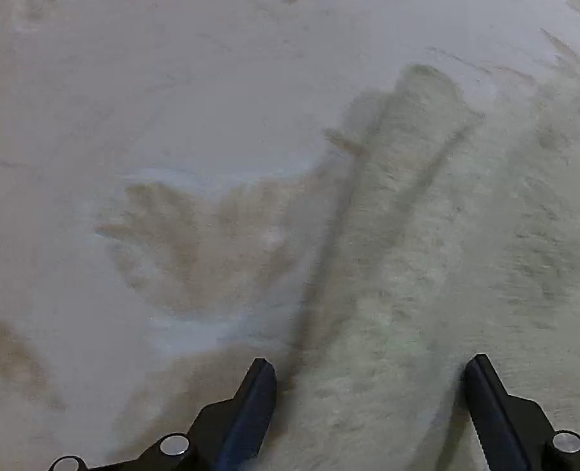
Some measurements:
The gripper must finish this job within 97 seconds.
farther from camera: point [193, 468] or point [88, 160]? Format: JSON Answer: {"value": "point [88, 160]"}
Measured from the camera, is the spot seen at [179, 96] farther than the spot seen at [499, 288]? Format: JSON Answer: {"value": true}
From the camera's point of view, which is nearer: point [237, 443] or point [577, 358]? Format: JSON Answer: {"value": "point [237, 443]"}
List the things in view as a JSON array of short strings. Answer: ["fuzzy greyish-beige cloth", "pale surface with brownish patches", "two black gripper fingers"]
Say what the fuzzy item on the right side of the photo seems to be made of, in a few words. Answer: Soft, fuzzy fabric
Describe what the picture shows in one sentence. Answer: A fuzzy greyish-beige cloth with a raised fold lies on a pale surface with blurry brownish patches, with two black gripper fingers at the bottom edge.
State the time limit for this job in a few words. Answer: 97 seconds
